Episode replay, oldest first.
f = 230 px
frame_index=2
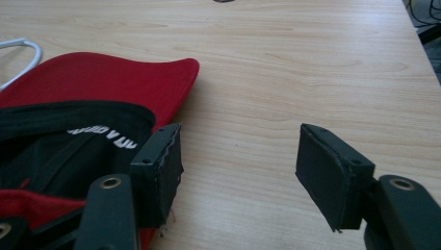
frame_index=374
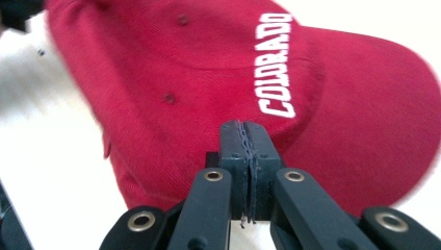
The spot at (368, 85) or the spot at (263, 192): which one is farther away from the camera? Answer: the spot at (368, 85)
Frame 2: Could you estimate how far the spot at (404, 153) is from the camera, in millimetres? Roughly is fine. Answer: about 167 mm
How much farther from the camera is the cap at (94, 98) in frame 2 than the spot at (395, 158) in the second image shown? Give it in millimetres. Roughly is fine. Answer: 87 mm
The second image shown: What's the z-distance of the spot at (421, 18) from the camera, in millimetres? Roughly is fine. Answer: about 201 mm
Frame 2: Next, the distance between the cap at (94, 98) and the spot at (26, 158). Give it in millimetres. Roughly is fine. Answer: about 74 mm
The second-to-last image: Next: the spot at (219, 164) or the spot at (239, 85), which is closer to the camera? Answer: the spot at (219, 164)
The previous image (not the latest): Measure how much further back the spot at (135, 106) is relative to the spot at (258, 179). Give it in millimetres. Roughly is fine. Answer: about 38 mm
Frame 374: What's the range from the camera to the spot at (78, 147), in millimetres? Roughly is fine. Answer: about 184 mm
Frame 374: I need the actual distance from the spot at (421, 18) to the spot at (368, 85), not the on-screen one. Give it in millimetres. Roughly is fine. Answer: about 101 mm
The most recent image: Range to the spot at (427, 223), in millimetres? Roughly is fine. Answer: about 127 mm
